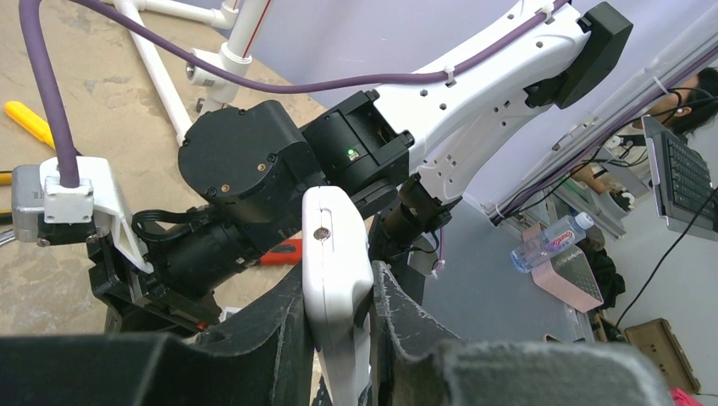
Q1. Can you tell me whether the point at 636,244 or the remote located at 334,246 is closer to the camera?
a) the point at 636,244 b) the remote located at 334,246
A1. b

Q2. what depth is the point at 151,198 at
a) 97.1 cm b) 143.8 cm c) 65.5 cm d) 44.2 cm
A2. d

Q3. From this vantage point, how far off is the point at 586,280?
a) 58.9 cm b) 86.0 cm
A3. b

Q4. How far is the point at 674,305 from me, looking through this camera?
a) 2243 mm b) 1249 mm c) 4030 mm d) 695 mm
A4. a

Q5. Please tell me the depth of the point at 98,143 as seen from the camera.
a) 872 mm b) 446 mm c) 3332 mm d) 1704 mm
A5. b

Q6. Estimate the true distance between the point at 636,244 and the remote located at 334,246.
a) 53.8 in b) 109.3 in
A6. b

